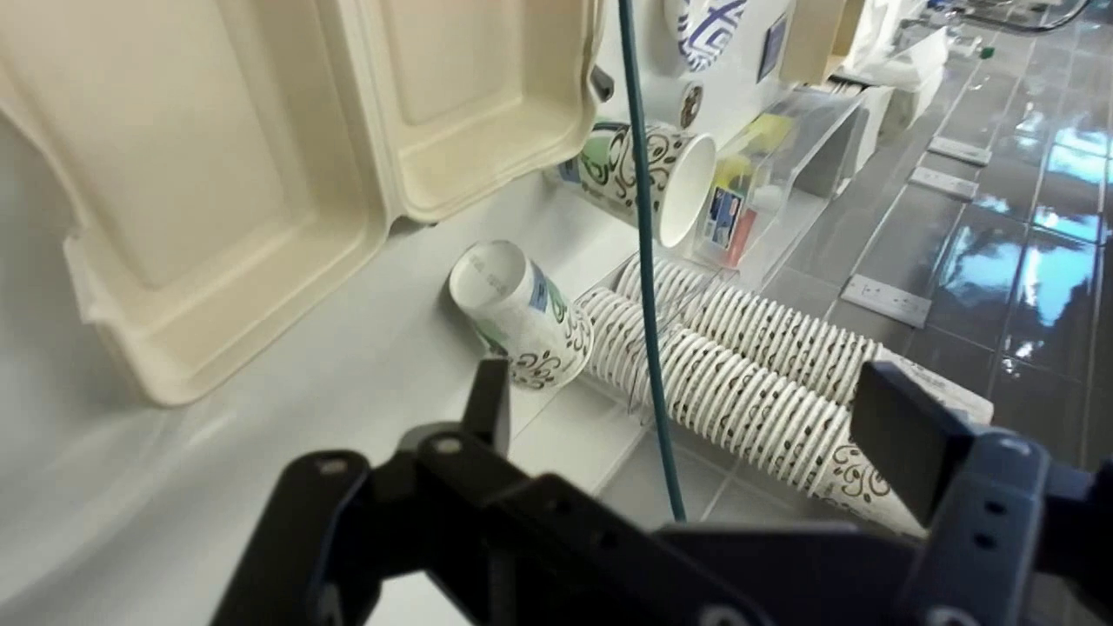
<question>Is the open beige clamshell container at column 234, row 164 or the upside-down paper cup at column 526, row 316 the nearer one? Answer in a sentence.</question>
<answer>Comparing the open beige clamshell container at column 234, row 164 with the upside-down paper cup at column 526, row 316, the nearer to the camera is the open beige clamshell container.</answer>
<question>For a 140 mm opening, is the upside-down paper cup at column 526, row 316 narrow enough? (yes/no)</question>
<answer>yes</answer>
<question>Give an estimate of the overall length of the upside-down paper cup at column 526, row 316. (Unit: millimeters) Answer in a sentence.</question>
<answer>The physical length of the upside-down paper cup at column 526, row 316 comes to roughly 136 mm.</answer>
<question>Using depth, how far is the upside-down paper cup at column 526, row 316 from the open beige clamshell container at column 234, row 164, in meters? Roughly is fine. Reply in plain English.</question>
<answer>Straight-line distance, the upside-down paper cup at column 526, row 316 to the open beige clamshell container at column 234, row 164: 0.22 m.</answer>
